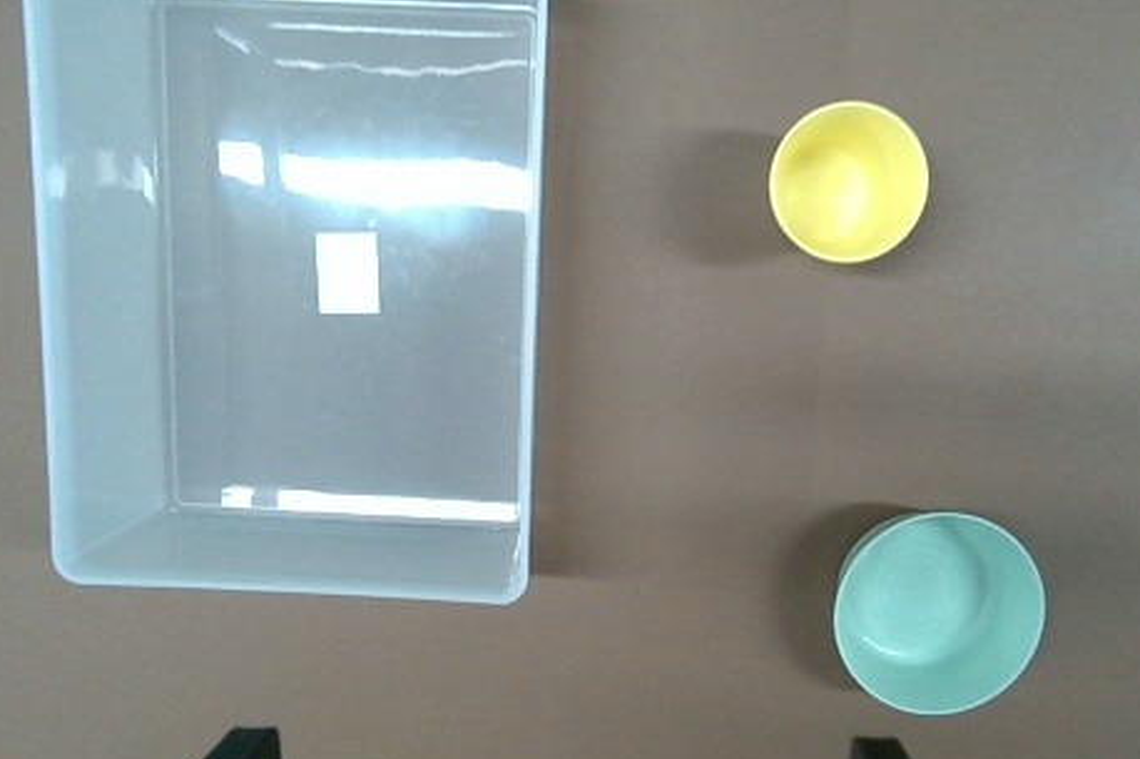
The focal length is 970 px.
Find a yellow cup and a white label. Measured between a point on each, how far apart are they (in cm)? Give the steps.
Yellow cup: pixel (850, 172), depth ~ 54.0 cm
White label: pixel (347, 255), depth ~ 55.4 cm
Difference across the image ~ 28.9 cm
Depth difference = 55.4 - 54.0 = 1.4 cm
Distance = sqrt(difference across the image**2 + depth difference**2) = sqrt(28.9**2 + 1.4**2) = 28.9 cm
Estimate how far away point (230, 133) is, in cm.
54.4
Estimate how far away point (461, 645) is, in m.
0.592
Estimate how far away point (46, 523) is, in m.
0.581
